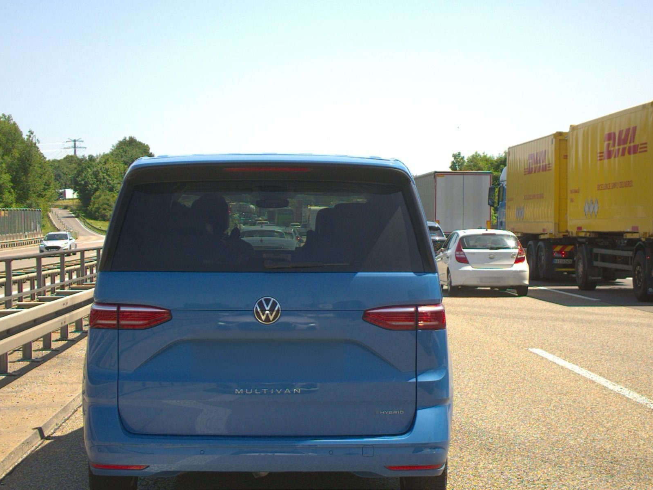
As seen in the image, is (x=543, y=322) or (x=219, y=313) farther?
(x=543, y=322)

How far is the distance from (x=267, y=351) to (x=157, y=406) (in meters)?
0.59

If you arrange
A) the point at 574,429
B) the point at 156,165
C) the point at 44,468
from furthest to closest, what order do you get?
the point at 574,429 → the point at 44,468 → the point at 156,165

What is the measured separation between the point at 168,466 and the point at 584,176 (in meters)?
29.0

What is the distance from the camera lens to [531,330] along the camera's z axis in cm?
2063

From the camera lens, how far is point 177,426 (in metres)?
6.71

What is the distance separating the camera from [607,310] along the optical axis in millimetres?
25745

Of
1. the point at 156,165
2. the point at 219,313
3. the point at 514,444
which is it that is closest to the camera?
the point at 219,313

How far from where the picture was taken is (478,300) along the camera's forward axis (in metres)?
28.8

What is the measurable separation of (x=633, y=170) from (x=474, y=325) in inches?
390

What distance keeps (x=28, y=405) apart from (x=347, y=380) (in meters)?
4.98

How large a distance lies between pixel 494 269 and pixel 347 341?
2389cm

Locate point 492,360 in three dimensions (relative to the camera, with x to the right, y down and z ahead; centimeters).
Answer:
(188, 130, 1592)

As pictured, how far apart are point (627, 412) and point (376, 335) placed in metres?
5.41

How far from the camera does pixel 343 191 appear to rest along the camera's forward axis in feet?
22.4

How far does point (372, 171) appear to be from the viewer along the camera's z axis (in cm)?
670

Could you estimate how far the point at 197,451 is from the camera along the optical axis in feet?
21.7

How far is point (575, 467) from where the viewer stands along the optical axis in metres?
8.87

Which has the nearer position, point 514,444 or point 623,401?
point 514,444

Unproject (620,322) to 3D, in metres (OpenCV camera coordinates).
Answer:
(4.65, 1.22, 22.20)

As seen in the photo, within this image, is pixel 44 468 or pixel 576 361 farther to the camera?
pixel 576 361

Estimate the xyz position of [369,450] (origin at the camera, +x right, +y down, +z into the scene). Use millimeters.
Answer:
(209, 973, 6692)

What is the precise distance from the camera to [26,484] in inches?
321
